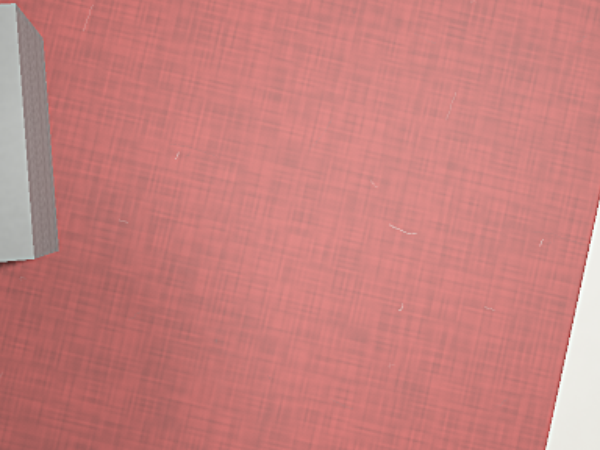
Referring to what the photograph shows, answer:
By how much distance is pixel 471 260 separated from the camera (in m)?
0.414

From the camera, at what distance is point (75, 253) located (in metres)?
0.379

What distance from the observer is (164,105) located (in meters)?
0.385

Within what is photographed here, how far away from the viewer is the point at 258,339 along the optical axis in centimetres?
39.6

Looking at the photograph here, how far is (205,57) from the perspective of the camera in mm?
388

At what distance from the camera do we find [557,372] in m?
0.423
